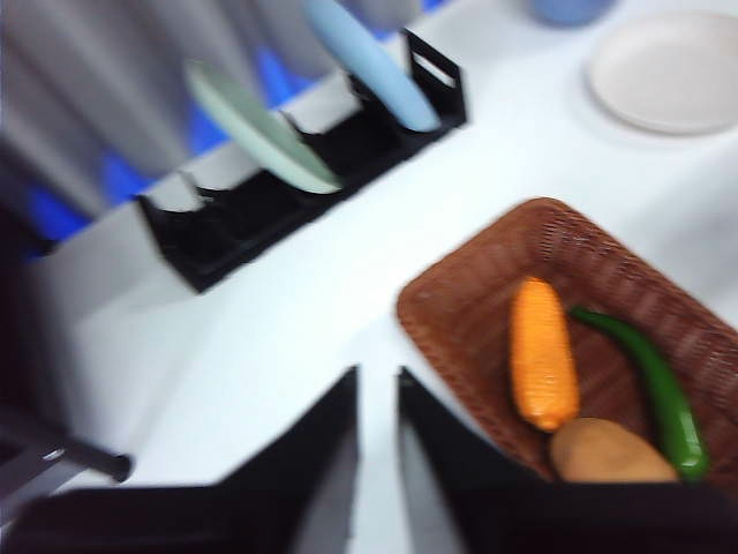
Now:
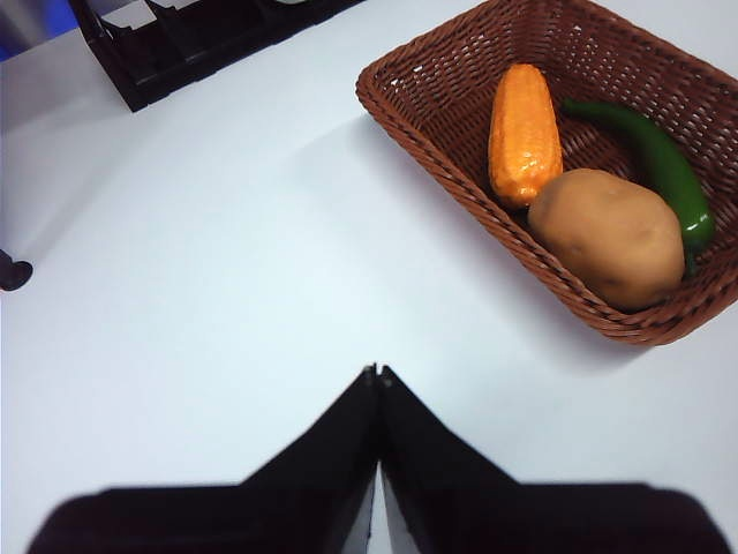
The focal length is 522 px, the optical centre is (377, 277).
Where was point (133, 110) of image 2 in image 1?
[196, 295]
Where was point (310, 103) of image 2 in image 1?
[349, 290]
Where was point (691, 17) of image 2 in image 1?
[688, 202]
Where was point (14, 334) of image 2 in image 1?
hidden
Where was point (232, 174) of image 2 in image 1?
[287, 368]
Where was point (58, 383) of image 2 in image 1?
out of view
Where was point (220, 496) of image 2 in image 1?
on the gripper
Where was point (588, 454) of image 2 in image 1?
out of view
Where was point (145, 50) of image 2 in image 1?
[203, 236]
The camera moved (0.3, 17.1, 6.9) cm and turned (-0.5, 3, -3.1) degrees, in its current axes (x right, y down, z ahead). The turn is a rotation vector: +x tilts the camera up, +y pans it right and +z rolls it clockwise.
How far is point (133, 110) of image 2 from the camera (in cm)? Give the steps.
Match in image 1: (196, 295)
Lens distortion: small
Without the rotation = (196, 295) rotated by (0.5, -3, 3.1) degrees = (164, 280)
Shift in y = 280 - 110 = 170 px
Pixels from centre = 280 - 277 = 3 px
Depth = (focal length * move down - pixels from centre * move ahead) / shift = (522 * 17.1 - 3 * 6.9) / 170 = (8926.2 - 20.7) / 170 = 8905.5 / 170 = 52.4 cm
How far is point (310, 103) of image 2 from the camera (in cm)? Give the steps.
Match in image 1: (349, 290)
Lens distortion: small
Without the rotation = (349, 290) rotated by (0.5, -3, 3.1) degrees = (321, 283)
Shift in y = 283 - 103 = 180 px
Pixels from centre = 283 - 277 = 6 px
Depth = (focal length * move down - pixels from centre * move ahead) / shift = (522 * 17.1 - 6 * 6.9) / 180 = (8926.2 - 41.4) / 180 = 8884.8 / 180 = 49.4 cm
